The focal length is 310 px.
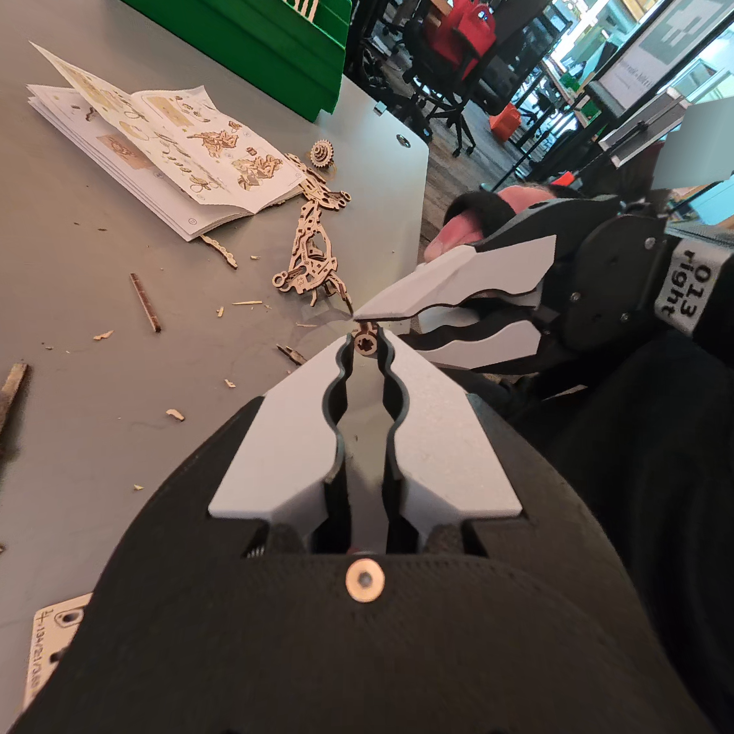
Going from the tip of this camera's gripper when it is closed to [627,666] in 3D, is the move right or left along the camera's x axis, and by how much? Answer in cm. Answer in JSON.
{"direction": "right", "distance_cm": 3.5}

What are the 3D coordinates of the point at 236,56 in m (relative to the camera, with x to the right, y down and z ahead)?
(-0.172, -0.410, 0.407)

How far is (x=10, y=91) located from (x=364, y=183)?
0.371 m

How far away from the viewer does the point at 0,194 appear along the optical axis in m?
0.217

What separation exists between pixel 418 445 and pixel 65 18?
544 mm

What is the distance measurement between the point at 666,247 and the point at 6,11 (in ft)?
1.850

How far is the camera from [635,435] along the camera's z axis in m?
0.237

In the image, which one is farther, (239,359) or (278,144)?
(278,144)

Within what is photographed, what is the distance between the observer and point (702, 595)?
7.26 inches

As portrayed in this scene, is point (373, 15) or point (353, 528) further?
point (373, 15)

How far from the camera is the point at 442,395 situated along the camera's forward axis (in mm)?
94

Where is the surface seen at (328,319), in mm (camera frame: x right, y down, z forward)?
(-41, -50, 323)

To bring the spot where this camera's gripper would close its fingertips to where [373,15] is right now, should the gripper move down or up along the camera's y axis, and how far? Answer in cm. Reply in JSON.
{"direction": "up", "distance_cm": 285.5}

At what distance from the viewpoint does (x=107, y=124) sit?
0.902 ft

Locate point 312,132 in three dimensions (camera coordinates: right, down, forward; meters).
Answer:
(-0.082, -0.352, 0.462)

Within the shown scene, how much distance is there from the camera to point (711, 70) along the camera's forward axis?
160.51 inches

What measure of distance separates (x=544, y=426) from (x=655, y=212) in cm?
21.9

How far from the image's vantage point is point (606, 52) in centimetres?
328.1

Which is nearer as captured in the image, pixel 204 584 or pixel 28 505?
pixel 204 584

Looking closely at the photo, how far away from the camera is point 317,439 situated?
80 millimetres

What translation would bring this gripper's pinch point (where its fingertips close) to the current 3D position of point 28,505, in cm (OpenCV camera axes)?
(-17.8, 8.9, 1.1)

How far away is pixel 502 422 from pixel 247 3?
1.801 feet

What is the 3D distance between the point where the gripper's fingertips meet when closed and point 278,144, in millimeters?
395

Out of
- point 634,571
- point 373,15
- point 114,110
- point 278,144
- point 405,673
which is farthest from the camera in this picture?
point 373,15

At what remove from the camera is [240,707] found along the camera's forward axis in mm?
38

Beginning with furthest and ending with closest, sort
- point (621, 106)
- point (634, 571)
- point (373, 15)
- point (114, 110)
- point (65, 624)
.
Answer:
point (373, 15) > point (621, 106) > point (114, 110) > point (634, 571) > point (65, 624)

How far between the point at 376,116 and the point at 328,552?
74.1cm
